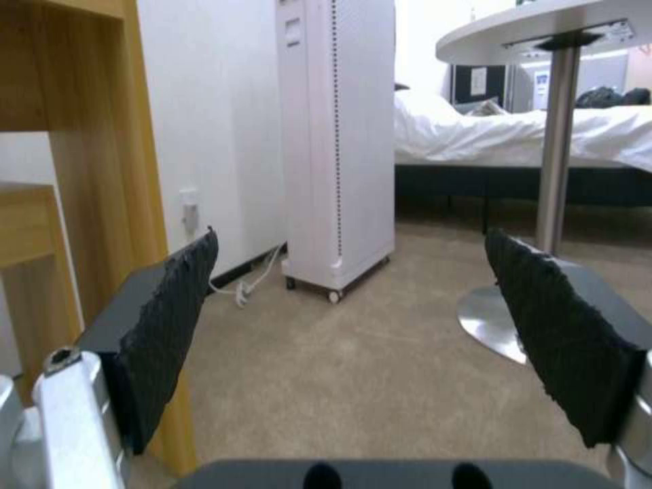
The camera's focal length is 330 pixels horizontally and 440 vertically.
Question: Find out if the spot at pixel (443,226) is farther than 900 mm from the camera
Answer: Yep

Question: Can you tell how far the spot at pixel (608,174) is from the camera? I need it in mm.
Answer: About 1562 mm.

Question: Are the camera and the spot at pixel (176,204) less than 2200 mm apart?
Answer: Yep

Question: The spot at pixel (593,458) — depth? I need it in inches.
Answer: Somewhere near 25.8 in.

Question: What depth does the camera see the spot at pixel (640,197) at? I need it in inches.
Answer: Close to 59.4 in.

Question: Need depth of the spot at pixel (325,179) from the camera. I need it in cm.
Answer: Looks like 121.0 cm.

